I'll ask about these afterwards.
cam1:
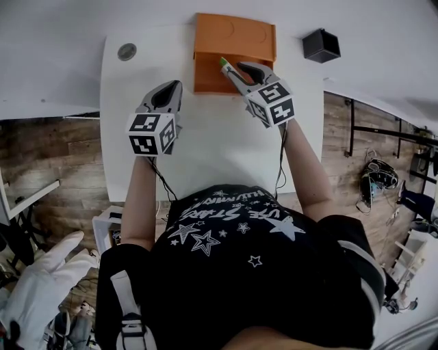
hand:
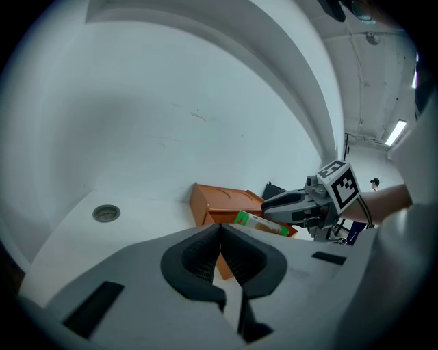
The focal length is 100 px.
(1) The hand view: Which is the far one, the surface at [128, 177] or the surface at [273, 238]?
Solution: the surface at [128, 177]
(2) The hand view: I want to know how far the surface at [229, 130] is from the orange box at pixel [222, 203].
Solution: 22.9 cm
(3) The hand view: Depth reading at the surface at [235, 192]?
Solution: 38.4 cm
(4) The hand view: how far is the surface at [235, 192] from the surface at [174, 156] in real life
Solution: 24.4 cm
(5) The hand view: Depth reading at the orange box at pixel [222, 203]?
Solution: 26.0 cm
